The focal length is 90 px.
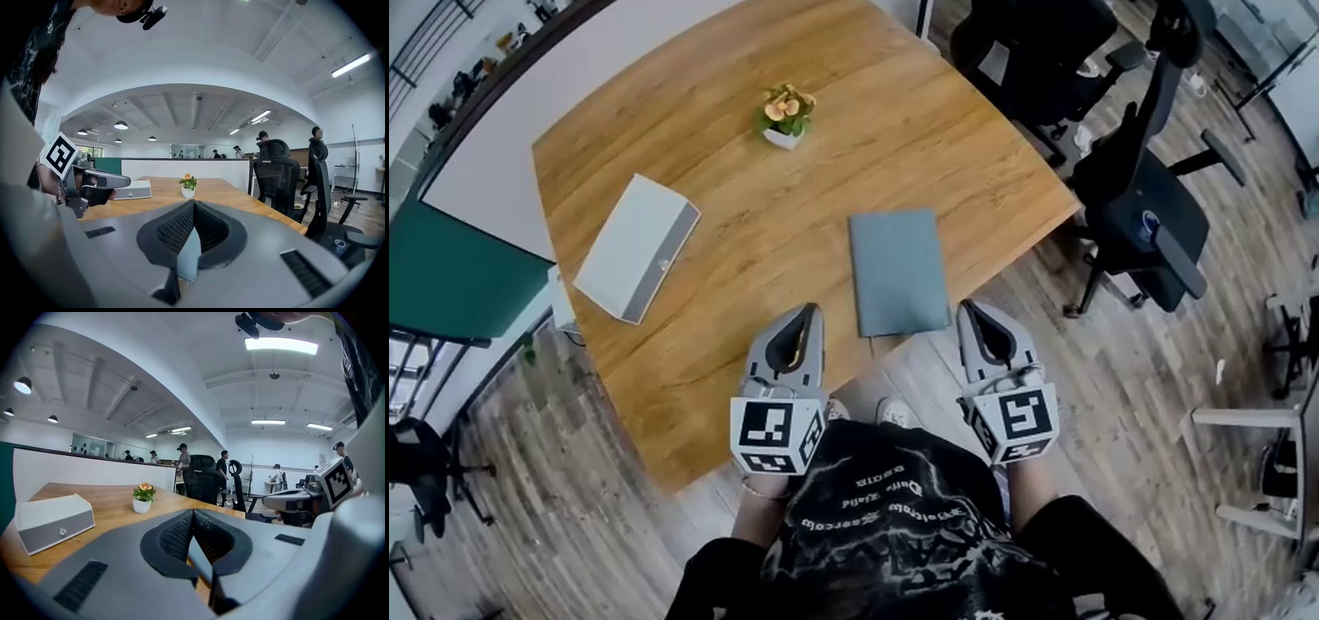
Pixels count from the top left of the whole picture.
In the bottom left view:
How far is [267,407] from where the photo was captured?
98.61 inches

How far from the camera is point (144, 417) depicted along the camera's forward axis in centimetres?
435.0

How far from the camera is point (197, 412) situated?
2.000 m

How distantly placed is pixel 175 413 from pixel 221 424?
2.125m

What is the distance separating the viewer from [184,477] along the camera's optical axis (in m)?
1.188

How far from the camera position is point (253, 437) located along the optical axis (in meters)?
3.856

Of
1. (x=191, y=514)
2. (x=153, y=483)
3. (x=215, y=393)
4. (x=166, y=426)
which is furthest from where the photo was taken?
(x=166, y=426)

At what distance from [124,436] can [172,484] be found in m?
5.434

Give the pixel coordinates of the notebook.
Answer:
(201,564)

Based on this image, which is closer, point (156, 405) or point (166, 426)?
point (156, 405)

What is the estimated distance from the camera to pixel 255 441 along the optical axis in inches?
150.37

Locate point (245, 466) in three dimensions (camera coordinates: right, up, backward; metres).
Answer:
(2.472, -0.033, -3.937)

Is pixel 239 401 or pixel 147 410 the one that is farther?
pixel 147 410

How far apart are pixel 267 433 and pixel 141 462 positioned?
512.7cm

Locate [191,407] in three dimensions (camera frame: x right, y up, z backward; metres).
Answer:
(-0.018, 1.266, -1.791)

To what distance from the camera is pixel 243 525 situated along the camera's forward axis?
0.209 ft

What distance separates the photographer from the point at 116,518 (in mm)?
290

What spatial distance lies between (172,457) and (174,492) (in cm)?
434.5
